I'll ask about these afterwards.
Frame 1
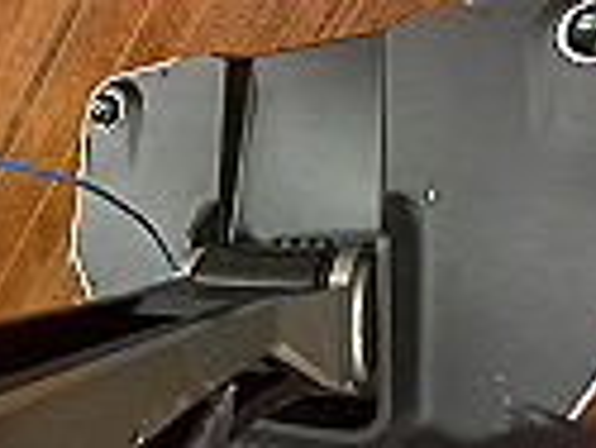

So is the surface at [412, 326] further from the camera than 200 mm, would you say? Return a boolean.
true
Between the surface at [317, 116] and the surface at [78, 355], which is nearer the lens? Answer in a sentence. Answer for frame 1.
Checking the surface at [78, 355] against the surface at [317, 116], the one with less depth is the surface at [78, 355].
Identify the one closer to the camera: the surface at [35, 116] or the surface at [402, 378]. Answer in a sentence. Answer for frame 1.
Looking at the surface at [35, 116] and the surface at [402, 378], what sits nearer the lens is the surface at [402, 378].
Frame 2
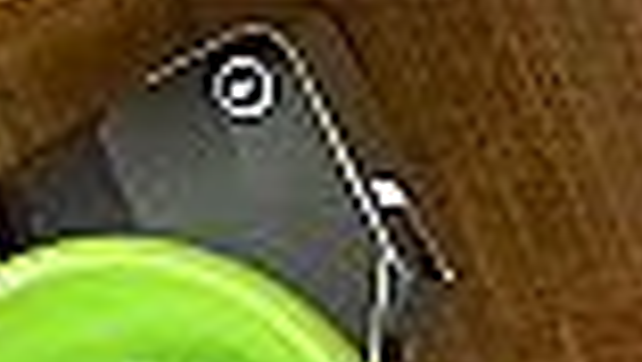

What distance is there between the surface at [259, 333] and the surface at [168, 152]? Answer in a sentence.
The distance of the surface at [259, 333] from the surface at [168, 152] is about 593 mm.
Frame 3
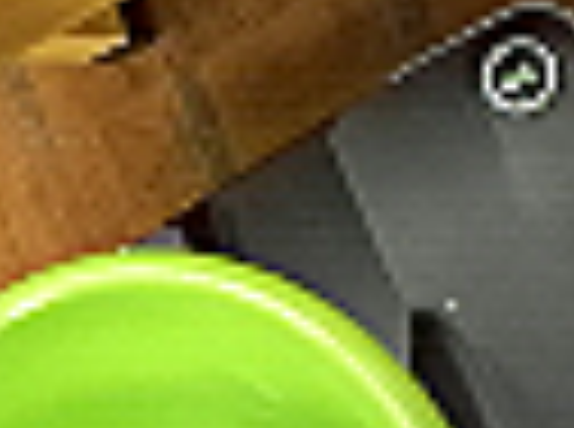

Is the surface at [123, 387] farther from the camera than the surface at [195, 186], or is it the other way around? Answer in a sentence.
Between the surface at [195, 186] and the surface at [123, 387], the one that lies farther from the camera is the surface at [195, 186].
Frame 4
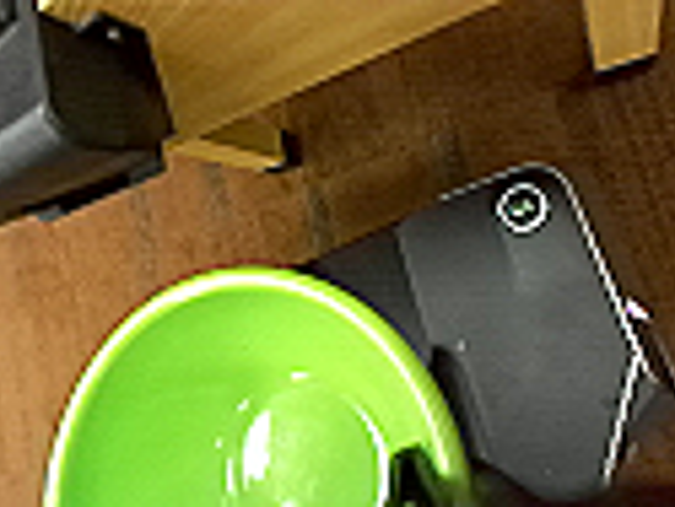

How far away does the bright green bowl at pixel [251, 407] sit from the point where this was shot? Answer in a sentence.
The depth of the bright green bowl at pixel [251, 407] is 178 mm.
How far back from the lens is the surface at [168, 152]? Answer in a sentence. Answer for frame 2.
The image puts the surface at [168, 152] at a depth of 728 mm.
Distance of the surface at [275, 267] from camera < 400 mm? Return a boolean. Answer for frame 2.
false
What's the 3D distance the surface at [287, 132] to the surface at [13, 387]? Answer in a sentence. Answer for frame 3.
The segment joining the surface at [287, 132] and the surface at [13, 387] has a length of 870 mm.
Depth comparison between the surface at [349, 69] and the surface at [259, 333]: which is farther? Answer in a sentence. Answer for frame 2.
As for the surface at [349, 69] and the surface at [259, 333], the farther away is the surface at [349, 69].
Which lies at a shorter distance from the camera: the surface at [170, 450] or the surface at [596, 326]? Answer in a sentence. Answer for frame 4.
Of the surface at [170, 450] and the surface at [596, 326], the shallower in depth is the surface at [170, 450].
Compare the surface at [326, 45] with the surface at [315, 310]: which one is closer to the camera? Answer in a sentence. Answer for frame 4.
In the depth comparison of the surface at [326, 45] and the surface at [315, 310], the closer one is the surface at [315, 310].
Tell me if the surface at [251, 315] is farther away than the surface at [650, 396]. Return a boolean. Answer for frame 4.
false
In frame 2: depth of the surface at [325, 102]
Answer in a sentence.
Relative to the camera, the surface at [325, 102] sits at a depth of 683 mm.
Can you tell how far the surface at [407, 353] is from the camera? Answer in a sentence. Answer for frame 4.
The camera depth at the surface at [407, 353] is 154 mm.
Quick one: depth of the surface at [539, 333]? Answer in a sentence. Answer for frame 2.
The distance between the camera and the surface at [539, 333] comes out to 938 mm.
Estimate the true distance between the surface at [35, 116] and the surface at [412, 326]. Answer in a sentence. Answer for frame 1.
The surface at [412, 326] lies at a distance from the surface at [35, 116] of about 1039 mm.
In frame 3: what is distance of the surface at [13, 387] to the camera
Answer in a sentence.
From where the picture was taken, the surface at [13, 387] is about 174 mm away.
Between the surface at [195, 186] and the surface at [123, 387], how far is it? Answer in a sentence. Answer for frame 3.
A straight line from the surface at [123, 387] to the surface at [195, 186] would be 950 mm long.
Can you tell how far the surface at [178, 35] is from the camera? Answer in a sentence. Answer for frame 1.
Relative to the camera, the surface at [178, 35] sits at a depth of 849 mm.
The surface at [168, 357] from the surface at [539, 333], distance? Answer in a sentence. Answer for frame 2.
A straight line from the surface at [168, 357] to the surface at [539, 333] would be 842 mm long.
